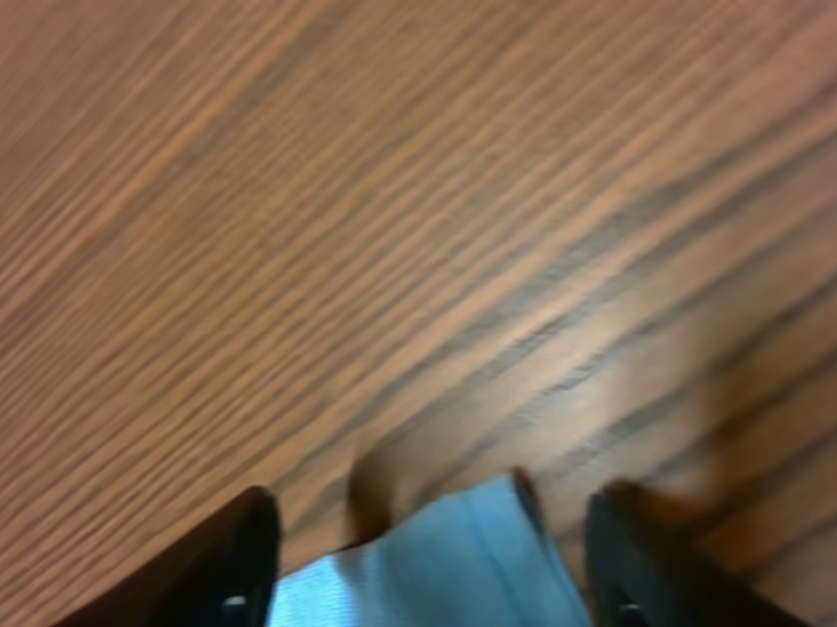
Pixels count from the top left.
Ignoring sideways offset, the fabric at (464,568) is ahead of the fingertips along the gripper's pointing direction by 5 mm.
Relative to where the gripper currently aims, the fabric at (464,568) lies 7 mm to the right and 18 mm down.
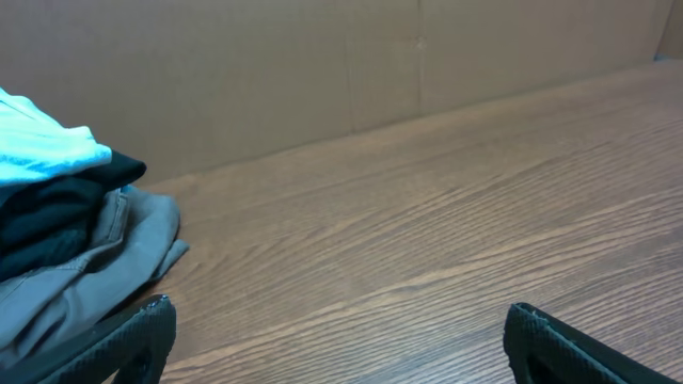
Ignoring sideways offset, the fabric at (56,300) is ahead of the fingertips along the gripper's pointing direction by 143 mm.
